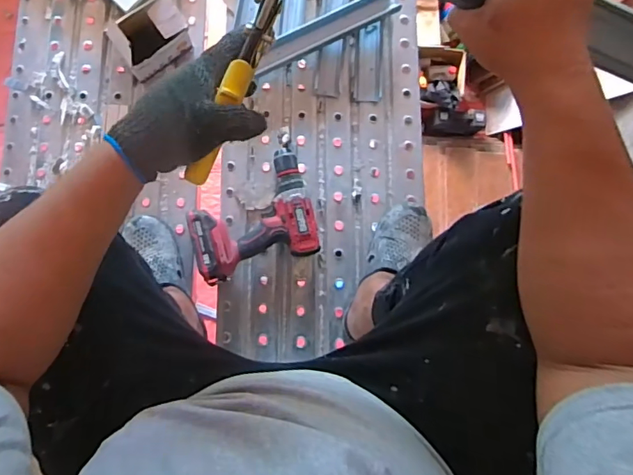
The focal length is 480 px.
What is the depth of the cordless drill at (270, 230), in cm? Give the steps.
Opposite edges: (190, 238), (312, 201)
Real size ≈ 22.8 cm
Size in the image = sqrt((312 - 190)^2 + (238 - 201)^2) = 127 px
Depth = focal length * real size / size in the image = 480 * 22.8 / 127 = 86.2 cm
